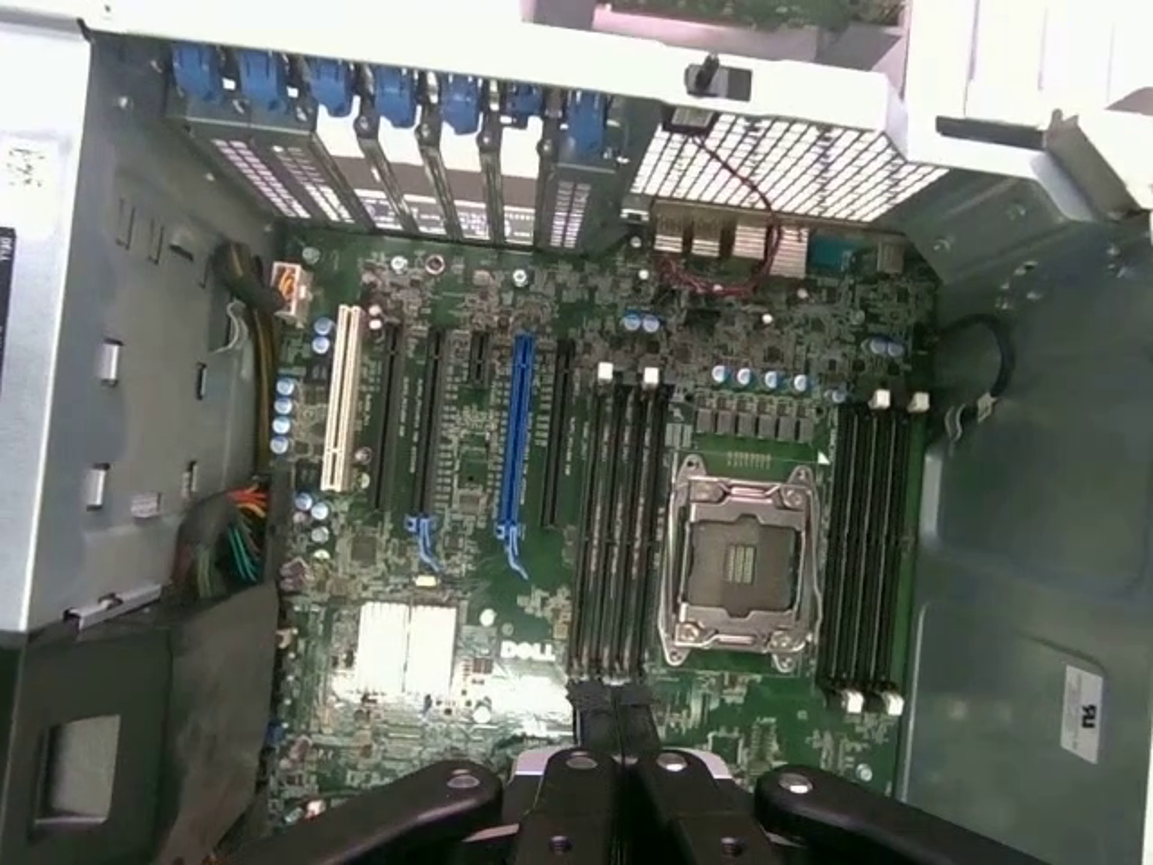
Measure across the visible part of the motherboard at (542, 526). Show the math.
Real span ≈ 30.7 cm
Opposite edges: (288, 526), (913, 528)
Span in the image = √((913 − 288)² + (528 − 526)²) = 625 px
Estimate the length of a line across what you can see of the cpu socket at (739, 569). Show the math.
Real span ≈ 8.3 cm
Opposite edges: (739, 480), (739, 649)
Span in the image = 649 − 480 = 169 px
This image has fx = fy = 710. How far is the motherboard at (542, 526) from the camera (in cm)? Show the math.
Depth = focal length × real span / span in the image = 710 × 30.7 / 625 = 34.9 cm
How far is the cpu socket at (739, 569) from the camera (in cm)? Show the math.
Depth = focal length × real span / span in the image = 710 × 8.3 / 169 = 34.9 cm
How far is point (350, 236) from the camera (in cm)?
34.1
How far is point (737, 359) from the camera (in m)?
0.35
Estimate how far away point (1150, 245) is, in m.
0.22
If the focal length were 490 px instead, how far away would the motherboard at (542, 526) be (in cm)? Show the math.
Depth = focal length × real span / span in the image = 490 × 30.7 / 625 = 24.1 cm
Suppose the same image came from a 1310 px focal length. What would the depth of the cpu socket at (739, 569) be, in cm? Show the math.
Depth = focal length × real span / span in the image = 1310 × 8.3 / 169 = 64.3 cm
